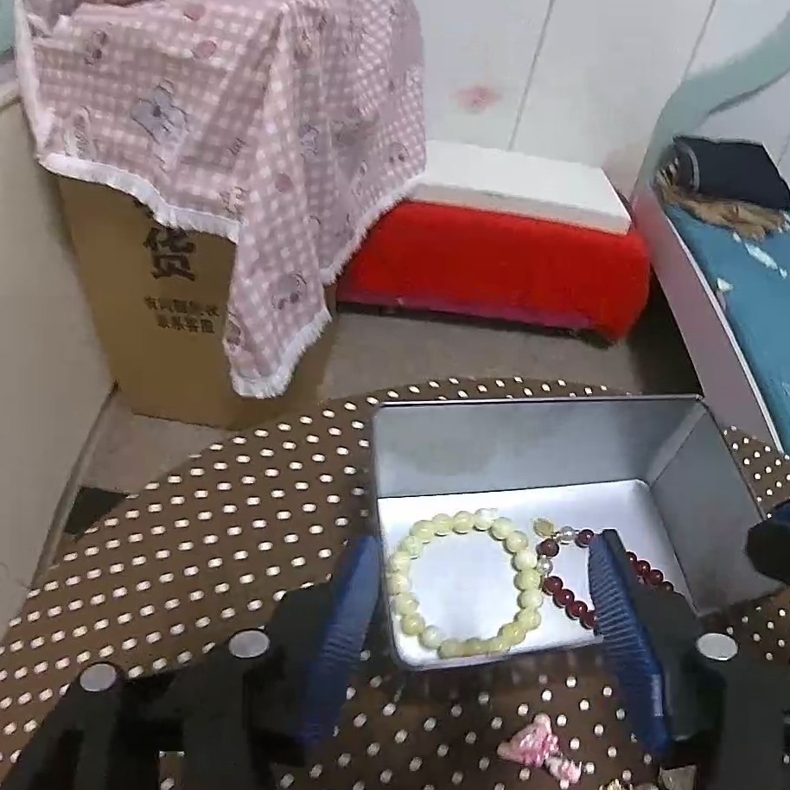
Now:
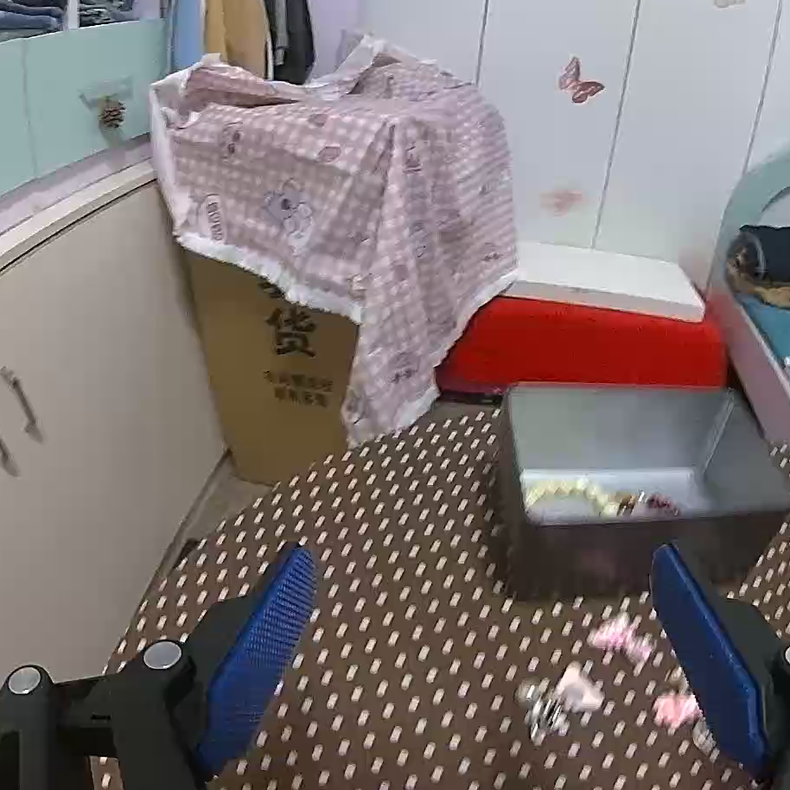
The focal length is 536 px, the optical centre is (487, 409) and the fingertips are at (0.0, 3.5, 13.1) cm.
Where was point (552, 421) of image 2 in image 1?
[444, 439]
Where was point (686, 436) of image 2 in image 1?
[630, 445]
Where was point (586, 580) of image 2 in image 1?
[494, 672]
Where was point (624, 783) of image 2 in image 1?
out of view
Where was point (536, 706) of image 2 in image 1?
out of view
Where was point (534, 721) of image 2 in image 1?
out of view
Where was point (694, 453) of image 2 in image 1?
[639, 464]
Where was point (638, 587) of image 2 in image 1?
[563, 674]
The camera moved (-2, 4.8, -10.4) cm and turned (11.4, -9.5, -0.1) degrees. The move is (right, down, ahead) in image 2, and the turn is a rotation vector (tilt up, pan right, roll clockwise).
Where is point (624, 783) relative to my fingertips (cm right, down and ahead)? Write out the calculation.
Same point in image 1: out of view, so can't triangulate
Depth ≈ 18.6 cm
Right of the camera ≈ 6.0 cm
Down from the camera ≈ 16.3 cm
From the fingertips = (right, down, depth) - fingertips = (6.0, 16.3, 18.6) - (0.0, 3.5, 13.1) = (6.0, 12.8, 5.5) cm
Between the fingers? no
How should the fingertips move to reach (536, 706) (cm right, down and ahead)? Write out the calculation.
Same point in image 1: out of view, so can't triangulate
Depth ≈ 21.6 cm
Right of the camera ≈ 2.3 cm
Down from the camera ≈ 13.5 cm
From the fingertips = (right, down, depth) - fingertips = (2.3, 13.5, 21.6) - (0.0, 3.5, 13.1) = (2.3, 10.0, 8.5) cm
Between the fingers? no
